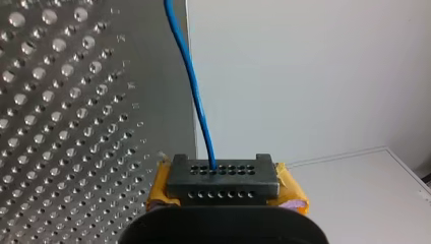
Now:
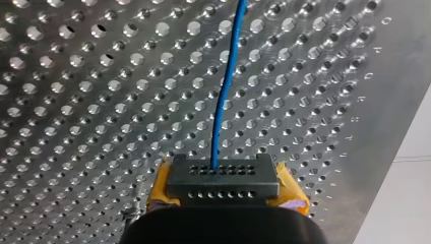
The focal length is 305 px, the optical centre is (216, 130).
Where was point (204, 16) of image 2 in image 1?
out of view
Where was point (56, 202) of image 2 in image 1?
out of view
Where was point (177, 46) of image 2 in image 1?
out of view
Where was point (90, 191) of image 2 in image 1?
out of view
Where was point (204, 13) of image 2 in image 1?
out of view
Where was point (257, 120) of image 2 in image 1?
[72, 196]
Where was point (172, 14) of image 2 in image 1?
out of view
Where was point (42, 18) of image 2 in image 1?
out of view
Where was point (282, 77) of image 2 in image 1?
[77, 167]
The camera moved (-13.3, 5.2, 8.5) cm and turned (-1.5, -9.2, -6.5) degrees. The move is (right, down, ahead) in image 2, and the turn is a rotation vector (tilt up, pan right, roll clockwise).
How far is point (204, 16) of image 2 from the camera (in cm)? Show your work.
Same point in image 1: out of view, so can't triangulate
Depth ≈ 19.1 cm
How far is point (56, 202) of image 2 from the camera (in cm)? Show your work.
Same point in image 1: out of view, so can't triangulate
Depth ≈ 30.3 cm
